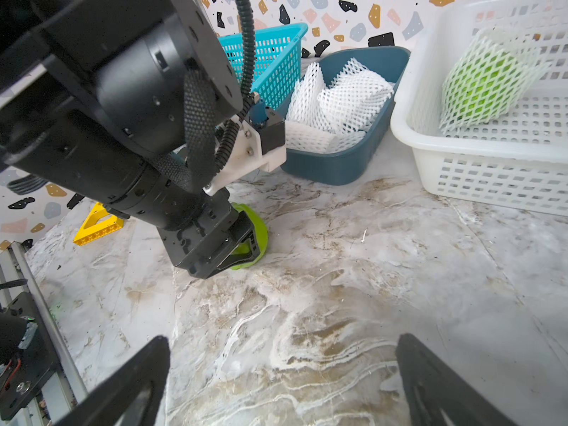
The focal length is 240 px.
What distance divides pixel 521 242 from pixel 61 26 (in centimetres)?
35.5

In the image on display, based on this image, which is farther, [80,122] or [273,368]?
[273,368]

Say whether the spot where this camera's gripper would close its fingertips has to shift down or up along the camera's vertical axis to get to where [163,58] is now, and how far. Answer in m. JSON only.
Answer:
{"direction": "up", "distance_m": 0.112}

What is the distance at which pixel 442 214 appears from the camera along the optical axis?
10.50 inches

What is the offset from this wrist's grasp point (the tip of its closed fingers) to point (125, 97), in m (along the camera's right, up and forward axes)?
(-0.074, 0.100, 0.014)

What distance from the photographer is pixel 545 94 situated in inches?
12.02

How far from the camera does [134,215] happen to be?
173 mm

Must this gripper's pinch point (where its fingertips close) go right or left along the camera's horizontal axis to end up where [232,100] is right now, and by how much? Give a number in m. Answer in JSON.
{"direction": "left", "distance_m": 0.028}

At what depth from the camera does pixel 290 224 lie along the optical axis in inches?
12.82

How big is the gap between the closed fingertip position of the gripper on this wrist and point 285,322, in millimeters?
171

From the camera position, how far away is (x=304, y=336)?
242 millimetres

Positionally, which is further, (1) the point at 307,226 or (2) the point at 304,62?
(2) the point at 304,62

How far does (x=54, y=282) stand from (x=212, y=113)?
501 millimetres

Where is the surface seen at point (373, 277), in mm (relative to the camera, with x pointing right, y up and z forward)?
(95, -64, 252)

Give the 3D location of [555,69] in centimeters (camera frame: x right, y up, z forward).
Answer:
(33.8, 16.6, 29.5)

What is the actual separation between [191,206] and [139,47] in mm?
114

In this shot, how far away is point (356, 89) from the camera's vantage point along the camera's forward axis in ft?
1.055

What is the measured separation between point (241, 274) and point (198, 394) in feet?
0.399

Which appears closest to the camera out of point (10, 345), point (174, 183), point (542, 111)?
point (174, 183)

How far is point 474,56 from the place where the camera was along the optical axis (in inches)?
10.72

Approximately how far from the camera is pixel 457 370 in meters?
0.192

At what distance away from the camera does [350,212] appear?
30.5cm

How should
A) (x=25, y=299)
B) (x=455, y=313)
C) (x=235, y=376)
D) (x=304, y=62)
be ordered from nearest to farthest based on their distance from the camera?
(x=455, y=313), (x=235, y=376), (x=25, y=299), (x=304, y=62)

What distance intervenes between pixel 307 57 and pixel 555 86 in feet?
1.640

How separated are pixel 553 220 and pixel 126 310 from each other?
503 millimetres

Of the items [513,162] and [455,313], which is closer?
[513,162]

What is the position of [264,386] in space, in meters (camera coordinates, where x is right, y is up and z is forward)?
(-0.019, -0.154, 0.229)
